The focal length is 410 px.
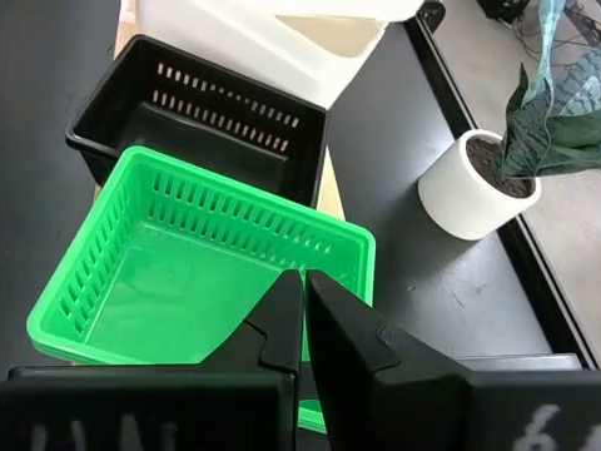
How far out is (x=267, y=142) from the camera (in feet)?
1.174

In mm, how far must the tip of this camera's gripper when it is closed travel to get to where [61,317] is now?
130

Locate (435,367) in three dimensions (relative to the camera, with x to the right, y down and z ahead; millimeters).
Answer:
(20, 21, 62)

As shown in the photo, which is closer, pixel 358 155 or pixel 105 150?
pixel 105 150

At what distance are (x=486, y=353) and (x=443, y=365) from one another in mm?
370

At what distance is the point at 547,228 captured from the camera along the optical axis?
6.707 feet

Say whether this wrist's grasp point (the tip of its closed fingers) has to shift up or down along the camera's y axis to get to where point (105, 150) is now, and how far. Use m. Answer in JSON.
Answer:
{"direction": "up", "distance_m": 0.063}

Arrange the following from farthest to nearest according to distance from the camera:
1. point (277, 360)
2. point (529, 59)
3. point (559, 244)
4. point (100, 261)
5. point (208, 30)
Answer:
1. point (529, 59)
2. point (559, 244)
3. point (208, 30)
4. point (100, 261)
5. point (277, 360)

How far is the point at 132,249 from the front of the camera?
0.845ft

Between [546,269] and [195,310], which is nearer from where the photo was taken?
[195,310]

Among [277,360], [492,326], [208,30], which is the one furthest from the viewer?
[492,326]

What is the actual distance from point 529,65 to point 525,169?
304.4 centimetres

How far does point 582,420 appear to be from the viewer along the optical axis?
0.126ft

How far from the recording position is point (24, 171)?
0.308m

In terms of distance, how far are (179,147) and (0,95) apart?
0.169 meters

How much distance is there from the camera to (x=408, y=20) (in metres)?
0.697

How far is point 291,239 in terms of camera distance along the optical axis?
0.252 meters

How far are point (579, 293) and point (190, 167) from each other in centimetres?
211.1

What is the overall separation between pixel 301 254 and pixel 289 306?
178 mm

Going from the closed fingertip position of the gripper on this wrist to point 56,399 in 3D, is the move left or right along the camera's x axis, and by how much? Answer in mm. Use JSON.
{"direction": "left", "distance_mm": 23}

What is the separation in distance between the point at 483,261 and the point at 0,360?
441mm

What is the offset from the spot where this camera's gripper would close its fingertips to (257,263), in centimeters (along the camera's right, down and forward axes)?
(-3.2, 0.7, 16.3)

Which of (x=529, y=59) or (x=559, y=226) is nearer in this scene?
(x=559, y=226)

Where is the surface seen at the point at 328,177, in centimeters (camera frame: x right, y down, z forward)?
(2.7, -4.9, 41.7)

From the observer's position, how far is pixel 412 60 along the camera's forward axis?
637 millimetres

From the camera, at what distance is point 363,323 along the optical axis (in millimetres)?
77

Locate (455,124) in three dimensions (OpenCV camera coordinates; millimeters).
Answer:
(211, -139, 577)
